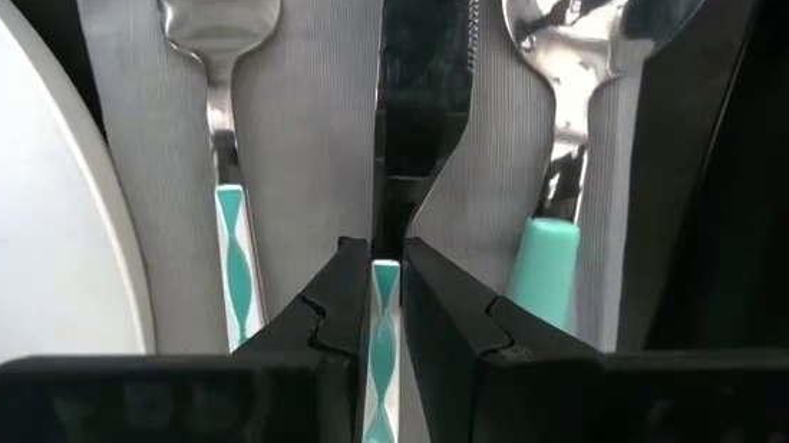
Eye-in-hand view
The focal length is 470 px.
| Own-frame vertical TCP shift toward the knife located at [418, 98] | up |
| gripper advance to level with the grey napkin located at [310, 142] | 10 mm |
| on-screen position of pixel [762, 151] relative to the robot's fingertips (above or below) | above |
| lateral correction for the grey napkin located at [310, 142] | left 20 mm |
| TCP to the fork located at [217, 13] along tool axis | 13 mm |
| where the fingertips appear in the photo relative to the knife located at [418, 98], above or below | below |
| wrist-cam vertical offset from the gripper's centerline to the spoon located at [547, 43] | up 50 mm |
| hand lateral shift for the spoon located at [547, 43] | right 27 mm |
